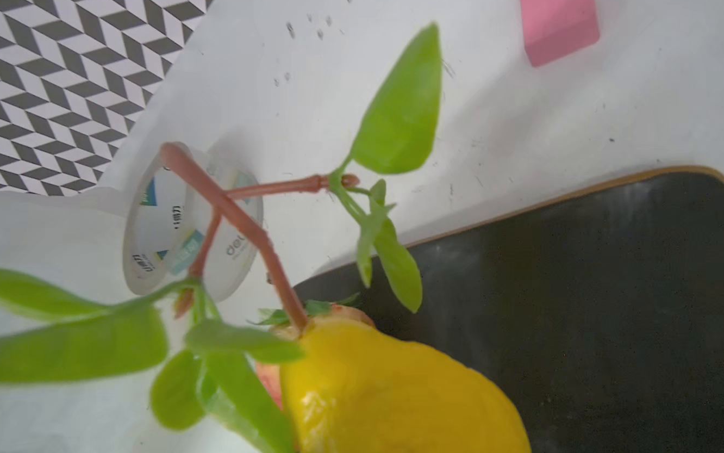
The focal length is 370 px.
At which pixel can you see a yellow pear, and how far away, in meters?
[418,440], 0.066 meters

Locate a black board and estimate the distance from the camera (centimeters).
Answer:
(644, 337), 10.8 centimeters

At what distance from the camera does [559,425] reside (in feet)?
0.387

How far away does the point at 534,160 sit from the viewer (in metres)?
0.151

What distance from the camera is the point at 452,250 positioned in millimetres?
157

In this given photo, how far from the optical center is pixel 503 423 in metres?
0.070

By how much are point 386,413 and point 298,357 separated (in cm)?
2.4

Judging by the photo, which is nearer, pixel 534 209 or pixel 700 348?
pixel 700 348

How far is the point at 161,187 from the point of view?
0.294 m

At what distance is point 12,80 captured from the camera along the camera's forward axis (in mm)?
450

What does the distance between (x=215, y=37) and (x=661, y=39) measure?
38.1 cm

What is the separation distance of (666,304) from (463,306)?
69 mm

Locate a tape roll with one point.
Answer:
[193,230]

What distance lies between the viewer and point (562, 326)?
0.407ft

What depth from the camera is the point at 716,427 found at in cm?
9.3

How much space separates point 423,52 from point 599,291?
96 millimetres

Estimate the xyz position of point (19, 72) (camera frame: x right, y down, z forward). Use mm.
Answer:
(-370, -156, 447)

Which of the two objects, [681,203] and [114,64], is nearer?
[681,203]

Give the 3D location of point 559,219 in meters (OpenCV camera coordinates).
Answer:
(0.075, -0.002, 0.132)

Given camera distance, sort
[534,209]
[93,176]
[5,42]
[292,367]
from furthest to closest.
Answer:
[93,176], [5,42], [534,209], [292,367]
